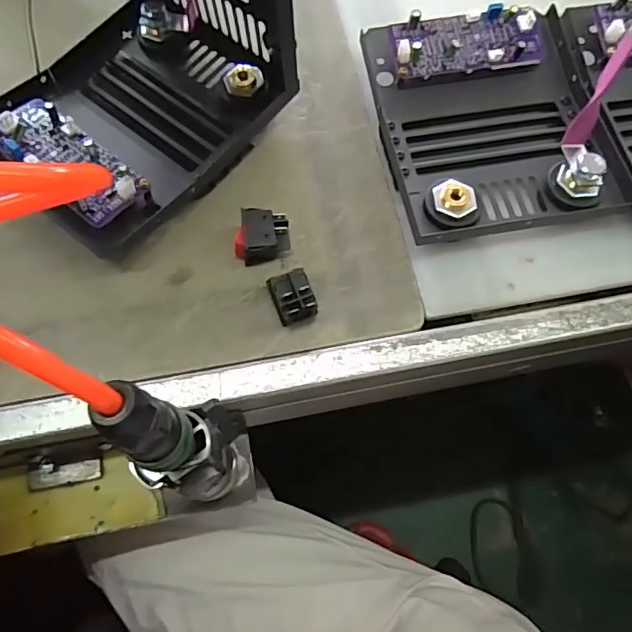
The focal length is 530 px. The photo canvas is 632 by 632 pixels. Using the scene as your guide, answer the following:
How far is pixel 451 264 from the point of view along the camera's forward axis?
366 mm

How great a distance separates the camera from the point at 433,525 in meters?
1.03

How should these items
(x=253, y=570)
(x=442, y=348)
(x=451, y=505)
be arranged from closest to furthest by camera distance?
(x=442, y=348)
(x=253, y=570)
(x=451, y=505)

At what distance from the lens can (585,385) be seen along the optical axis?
1.02 metres

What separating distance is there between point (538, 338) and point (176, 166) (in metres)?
0.27

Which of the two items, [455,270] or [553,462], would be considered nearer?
[455,270]

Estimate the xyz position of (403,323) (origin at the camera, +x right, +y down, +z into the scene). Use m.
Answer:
(0.057, 0.004, 0.347)

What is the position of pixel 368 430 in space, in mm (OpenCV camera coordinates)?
(101, 222, 1042)

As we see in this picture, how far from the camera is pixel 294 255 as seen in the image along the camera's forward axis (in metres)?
0.36

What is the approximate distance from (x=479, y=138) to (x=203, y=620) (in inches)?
16.53

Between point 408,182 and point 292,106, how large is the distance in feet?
0.37

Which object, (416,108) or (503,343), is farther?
(416,108)

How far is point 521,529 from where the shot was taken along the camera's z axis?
1023mm

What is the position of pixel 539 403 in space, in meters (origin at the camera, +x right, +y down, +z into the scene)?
(0.436, 0.170, 1.055)

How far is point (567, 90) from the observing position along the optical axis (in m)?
0.40

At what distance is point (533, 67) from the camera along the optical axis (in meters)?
0.41

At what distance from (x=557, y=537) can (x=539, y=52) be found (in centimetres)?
92.0

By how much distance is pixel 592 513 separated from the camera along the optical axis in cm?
104.0

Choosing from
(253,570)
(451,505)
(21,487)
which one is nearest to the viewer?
(21,487)

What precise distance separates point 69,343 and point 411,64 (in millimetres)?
308

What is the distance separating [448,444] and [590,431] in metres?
0.29

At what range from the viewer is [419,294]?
0.35 metres

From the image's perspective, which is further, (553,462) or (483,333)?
(553,462)
